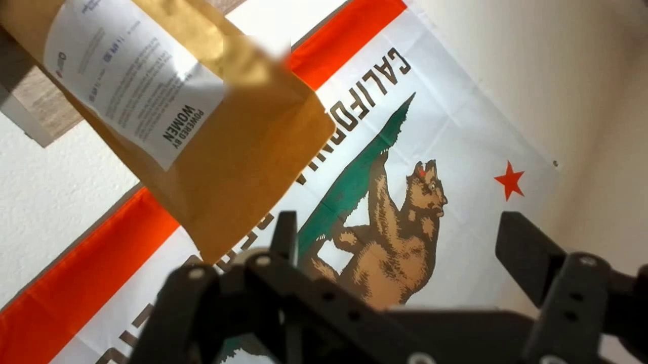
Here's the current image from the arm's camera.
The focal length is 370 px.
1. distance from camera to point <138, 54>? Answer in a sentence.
The range from the camera to point <138, 54> is 9.4 inches.
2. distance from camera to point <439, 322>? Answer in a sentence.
The range from the camera to point <439, 322> is 3.6 inches.
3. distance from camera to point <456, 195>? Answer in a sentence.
The range from the camera to point <456, 195> is 42.8 inches.
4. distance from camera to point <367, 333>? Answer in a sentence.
The range from the camera to point <367, 333> is 3.1 inches.
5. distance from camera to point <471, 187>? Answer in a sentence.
The range from the camera to point <471, 187> is 44.0 inches.
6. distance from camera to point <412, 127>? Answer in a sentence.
The range from the camera to point <412, 127> is 42.4 inches.
